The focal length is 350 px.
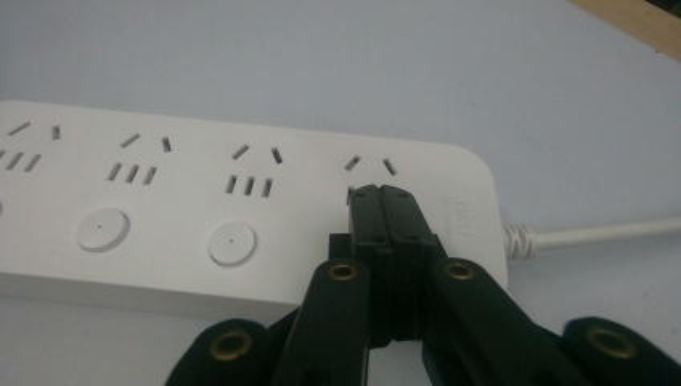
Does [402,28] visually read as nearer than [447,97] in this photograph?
No

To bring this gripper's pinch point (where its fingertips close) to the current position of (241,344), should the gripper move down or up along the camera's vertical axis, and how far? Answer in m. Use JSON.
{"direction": "down", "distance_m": 0.018}

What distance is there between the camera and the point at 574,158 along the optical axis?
0.18 meters

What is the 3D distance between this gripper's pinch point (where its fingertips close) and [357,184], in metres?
0.02

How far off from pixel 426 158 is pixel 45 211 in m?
0.14

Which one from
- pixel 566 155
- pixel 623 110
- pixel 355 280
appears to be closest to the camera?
pixel 355 280

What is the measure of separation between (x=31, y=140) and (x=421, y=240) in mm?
151

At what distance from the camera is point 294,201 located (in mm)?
125

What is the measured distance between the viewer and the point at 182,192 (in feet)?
0.41

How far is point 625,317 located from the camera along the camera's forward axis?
138 millimetres

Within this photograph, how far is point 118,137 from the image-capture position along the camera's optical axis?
0.447 feet

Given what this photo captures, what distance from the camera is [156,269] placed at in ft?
0.36

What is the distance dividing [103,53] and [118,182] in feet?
0.42

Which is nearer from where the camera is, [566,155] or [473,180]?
[473,180]

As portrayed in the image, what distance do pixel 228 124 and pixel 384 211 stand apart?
85 mm

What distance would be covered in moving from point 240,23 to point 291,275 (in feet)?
0.61

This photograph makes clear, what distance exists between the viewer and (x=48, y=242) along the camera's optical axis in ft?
0.37

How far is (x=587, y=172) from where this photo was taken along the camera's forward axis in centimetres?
17.7

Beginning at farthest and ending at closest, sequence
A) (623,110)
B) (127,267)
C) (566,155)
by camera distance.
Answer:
(623,110)
(566,155)
(127,267)

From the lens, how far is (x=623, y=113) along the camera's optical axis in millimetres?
201

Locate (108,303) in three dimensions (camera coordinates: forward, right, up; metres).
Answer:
(0.124, -0.083, -0.039)

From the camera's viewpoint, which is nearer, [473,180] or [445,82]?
[473,180]

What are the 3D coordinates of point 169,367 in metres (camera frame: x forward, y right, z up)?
(0.122, -0.060, -0.061)

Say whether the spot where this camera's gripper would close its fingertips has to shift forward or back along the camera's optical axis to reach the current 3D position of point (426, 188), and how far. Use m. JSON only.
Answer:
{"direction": "forward", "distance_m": 0.018}

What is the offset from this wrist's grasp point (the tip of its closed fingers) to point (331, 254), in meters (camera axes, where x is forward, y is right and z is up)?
(-0.025, -0.011, -0.009)

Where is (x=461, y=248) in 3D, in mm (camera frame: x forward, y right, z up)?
(117, 41, -19)

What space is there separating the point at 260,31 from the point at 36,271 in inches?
7.04
